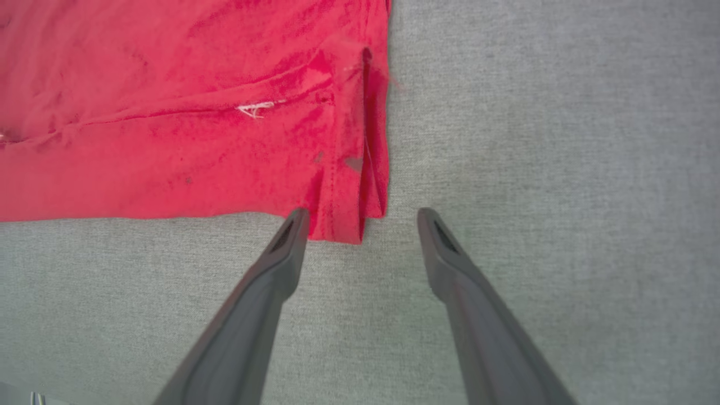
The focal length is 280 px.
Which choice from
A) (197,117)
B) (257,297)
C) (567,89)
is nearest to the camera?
(257,297)

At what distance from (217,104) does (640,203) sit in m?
0.223

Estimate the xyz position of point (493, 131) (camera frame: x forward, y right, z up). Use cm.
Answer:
(13.9, 6.9, 3.5)

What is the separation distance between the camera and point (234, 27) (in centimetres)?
16.4

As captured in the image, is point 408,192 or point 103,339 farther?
point 103,339

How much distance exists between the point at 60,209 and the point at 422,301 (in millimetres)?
243

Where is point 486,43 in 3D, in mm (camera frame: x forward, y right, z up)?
(144, 68, 84)

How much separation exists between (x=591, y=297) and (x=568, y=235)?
3.2 cm

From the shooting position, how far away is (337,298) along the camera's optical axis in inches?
5.86

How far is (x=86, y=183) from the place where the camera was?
6.76 inches

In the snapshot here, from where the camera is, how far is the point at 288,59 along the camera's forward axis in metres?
0.156

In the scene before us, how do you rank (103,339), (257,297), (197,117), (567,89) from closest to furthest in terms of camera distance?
(257,297), (567,89), (197,117), (103,339)

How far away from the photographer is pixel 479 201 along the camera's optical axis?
138 millimetres

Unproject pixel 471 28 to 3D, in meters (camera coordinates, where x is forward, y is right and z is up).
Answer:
(0.146, 0.061, 0.093)

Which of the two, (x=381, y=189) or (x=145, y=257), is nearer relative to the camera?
(x=381, y=189)

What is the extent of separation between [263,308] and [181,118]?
0.144m

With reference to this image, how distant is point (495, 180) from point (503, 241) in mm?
30

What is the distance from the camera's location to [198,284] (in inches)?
6.46

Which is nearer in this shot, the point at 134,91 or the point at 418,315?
the point at 418,315

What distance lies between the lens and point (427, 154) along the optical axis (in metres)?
0.144

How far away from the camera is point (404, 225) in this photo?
0.143 m

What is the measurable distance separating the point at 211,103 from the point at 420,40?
122 millimetres

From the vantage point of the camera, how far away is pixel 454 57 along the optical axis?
0.146 metres
